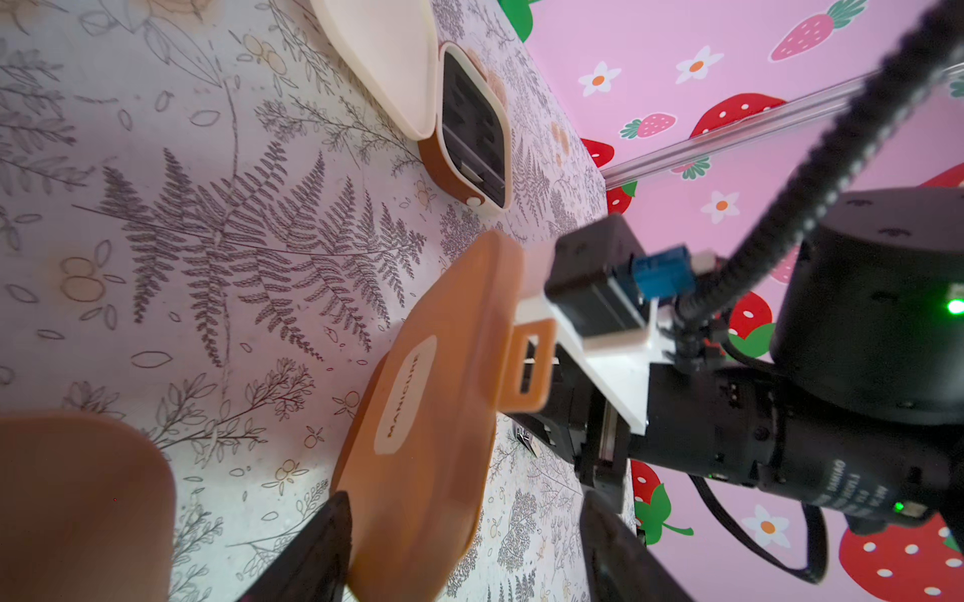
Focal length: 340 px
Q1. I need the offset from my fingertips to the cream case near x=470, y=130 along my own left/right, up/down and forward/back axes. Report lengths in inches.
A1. To get to the cream case near x=470, y=130: 0.0 inches to the left, 3.5 inches up and 9.4 inches forward.

